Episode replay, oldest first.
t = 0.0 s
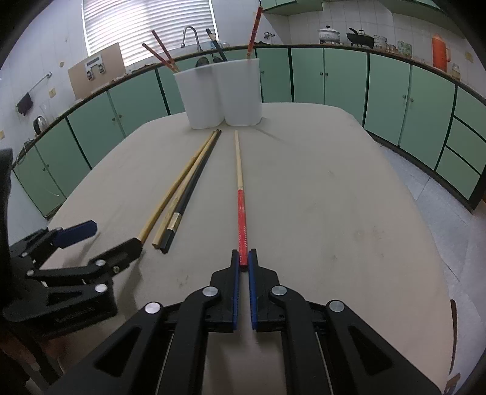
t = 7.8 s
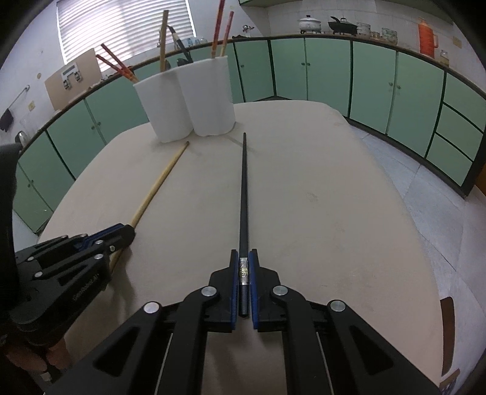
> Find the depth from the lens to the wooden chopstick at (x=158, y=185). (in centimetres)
21.0
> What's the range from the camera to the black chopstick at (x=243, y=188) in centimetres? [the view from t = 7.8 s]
17.8
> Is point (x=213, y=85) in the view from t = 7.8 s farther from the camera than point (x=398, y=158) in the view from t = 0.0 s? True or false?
false
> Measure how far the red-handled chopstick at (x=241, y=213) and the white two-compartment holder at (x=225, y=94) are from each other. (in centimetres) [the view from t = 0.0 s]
23.3
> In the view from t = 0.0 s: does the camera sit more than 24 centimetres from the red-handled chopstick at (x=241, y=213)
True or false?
false
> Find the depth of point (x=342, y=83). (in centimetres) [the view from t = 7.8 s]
110.8
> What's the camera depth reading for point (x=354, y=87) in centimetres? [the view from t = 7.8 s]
103.5
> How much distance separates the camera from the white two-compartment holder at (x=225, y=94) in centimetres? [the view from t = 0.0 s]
27.6
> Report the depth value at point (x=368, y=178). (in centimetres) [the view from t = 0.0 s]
17.2
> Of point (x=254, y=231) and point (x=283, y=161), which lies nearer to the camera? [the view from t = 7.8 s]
point (x=254, y=231)
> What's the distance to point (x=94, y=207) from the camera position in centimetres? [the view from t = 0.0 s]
21.5
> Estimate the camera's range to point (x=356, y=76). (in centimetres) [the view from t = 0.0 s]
103.1
